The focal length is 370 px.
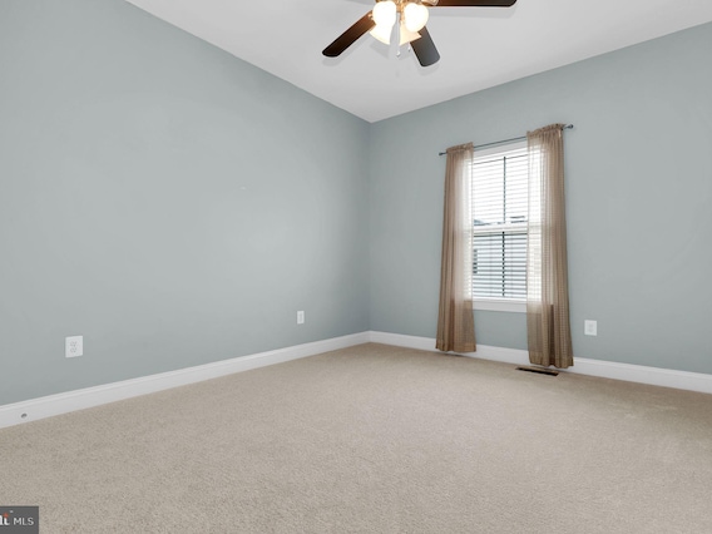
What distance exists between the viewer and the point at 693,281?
2700 mm

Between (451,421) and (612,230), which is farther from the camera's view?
(612,230)

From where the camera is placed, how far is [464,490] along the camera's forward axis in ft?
4.59

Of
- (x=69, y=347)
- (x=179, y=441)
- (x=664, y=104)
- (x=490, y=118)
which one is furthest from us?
(x=490, y=118)

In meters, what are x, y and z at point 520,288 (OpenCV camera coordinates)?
(1.53, 0.20, 3.49)

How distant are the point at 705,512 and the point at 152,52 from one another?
3745 mm

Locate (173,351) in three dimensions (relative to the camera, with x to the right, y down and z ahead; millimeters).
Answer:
(-1318, 611, 2696)

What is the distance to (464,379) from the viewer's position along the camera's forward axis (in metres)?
2.93

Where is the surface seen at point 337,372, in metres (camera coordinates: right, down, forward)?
(-0.15, 0.87, 3.09)

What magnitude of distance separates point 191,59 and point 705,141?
149 inches

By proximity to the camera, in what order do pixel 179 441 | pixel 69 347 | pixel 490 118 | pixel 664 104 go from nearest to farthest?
pixel 179 441
pixel 69 347
pixel 664 104
pixel 490 118

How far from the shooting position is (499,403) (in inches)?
94.3

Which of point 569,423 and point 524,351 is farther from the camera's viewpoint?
point 524,351

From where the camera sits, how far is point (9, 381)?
78.6 inches

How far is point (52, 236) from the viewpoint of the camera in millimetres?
2143

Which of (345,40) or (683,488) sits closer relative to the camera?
(683,488)

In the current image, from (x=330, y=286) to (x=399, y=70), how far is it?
217 centimetres

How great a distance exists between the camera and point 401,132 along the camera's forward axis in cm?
427

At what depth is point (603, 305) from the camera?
9.96 ft

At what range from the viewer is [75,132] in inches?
88.1

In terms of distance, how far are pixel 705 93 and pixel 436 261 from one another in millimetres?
2388

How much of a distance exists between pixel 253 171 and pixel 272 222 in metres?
0.48

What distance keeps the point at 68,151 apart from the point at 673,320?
421 cm
